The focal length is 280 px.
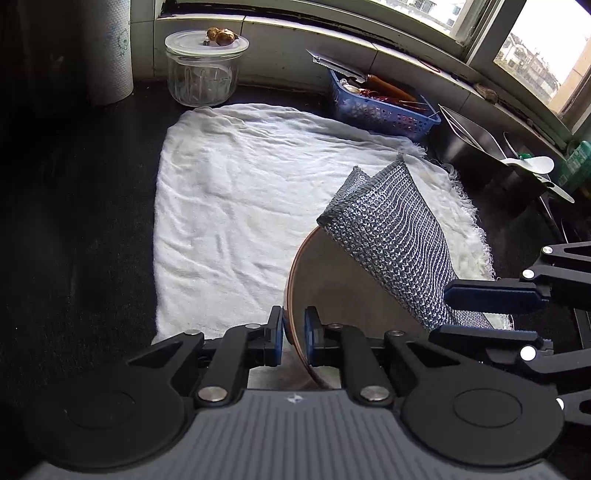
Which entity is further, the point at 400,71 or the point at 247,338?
the point at 400,71

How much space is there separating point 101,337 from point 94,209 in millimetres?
115

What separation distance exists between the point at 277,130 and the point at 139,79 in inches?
9.65

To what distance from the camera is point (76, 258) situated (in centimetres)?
17.0

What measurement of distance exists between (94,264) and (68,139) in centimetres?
19.5

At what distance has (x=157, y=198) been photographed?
0.702ft

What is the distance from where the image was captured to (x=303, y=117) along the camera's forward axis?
1.049ft

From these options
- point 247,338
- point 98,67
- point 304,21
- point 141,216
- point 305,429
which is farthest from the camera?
point 304,21

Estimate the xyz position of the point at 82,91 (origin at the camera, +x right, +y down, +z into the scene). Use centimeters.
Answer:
(-30.5, -22.2, 26.0)

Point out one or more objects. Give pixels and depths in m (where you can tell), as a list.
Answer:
- cloth (391,243)
- white towel (236,206): 0.230 m
- dark tabletop (74,221): 0.185 m
- glass jar (203,70)
- blue basket (384,110): 0.311 m
- paper roll (107,55): 0.219 m

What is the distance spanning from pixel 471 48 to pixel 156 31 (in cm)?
55.3

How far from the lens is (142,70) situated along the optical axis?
0.993ft

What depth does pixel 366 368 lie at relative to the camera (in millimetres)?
71

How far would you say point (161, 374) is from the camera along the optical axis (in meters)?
0.063

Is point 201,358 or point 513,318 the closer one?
point 201,358

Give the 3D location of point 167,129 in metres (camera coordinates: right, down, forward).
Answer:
(-0.137, -0.127, 0.259)

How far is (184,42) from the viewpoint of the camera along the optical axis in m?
0.238

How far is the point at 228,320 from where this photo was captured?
17.9 cm
